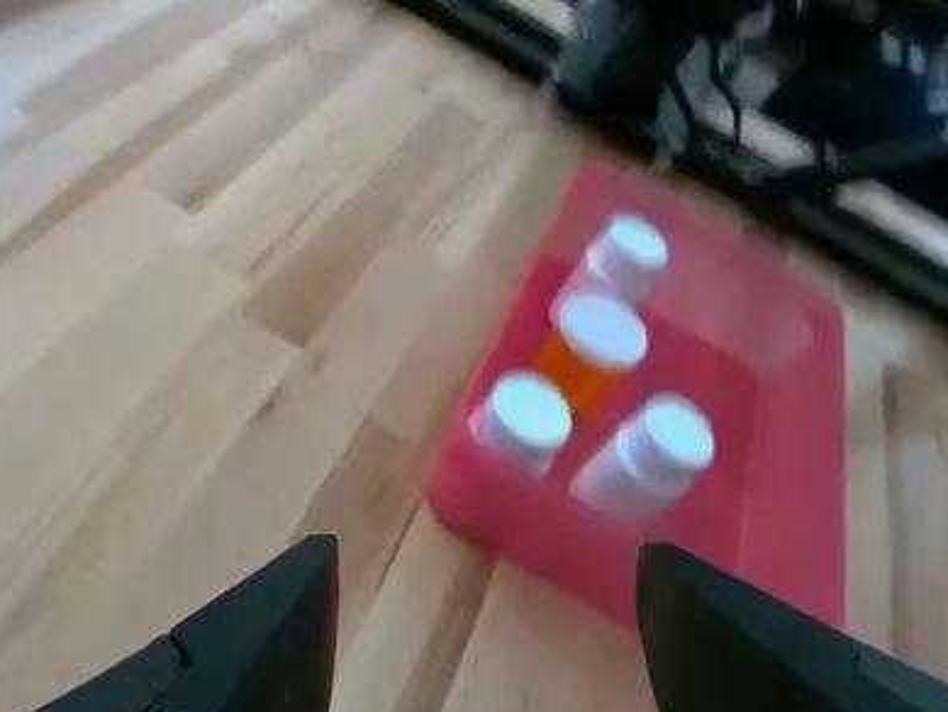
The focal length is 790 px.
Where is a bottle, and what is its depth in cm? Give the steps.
Location: (634, 476)
Edge pixels: (617, 433), (679, 495)
Apparent size = √((679 − 617)² + (495 − 433)²) = 88 px
Actual size ≈ 3.9 cm
Depth = focal length × actual size / apparent size = 790 × 3.9 / 88 = 35.0 cm
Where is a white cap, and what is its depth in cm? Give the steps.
Location: (603, 332)
Edge pixels: (555, 307), (645, 352)
Apparent size = √((645 − 555)² + (352 − 307)²) = 101 px
Actual size ≈ 4.9 cm
Depth = focal length × actual size / apparent size = 790 × 4.9 / 101 = 38.3 cm
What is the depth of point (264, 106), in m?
0.502
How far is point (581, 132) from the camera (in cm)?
62.5
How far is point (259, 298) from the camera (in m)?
0.409
